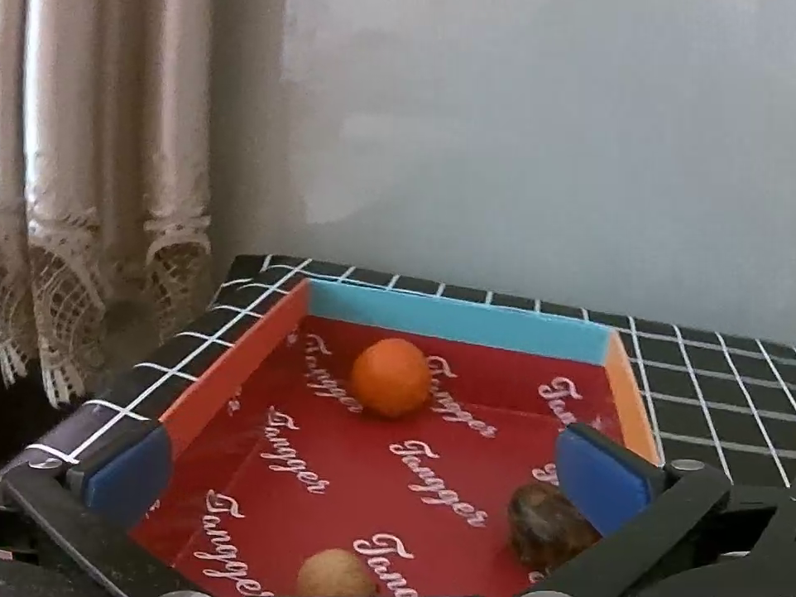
Is the tangerine wider than what fits between fingers that open to 80 millimeters?
[1] No
[2] Yes
[1]
The location of the red tray located at <454, 329>: how do I move the tangerine located at <391, 377> there, using the camera's left/right, up/down and forward/back?
[1] right by 33 millimeters / down by 21 millimeters / forward by 22 millimeters
[2] left by 33 millimeters / up by 21 millimeters / forward by 22 millimeters
[3] right by 33 millimeters / up by 21 millimeters / forward by 22 millimeters
[4] left by 33 millimeters / down by 21 millimeters / forward by 22 millimeters
[3]
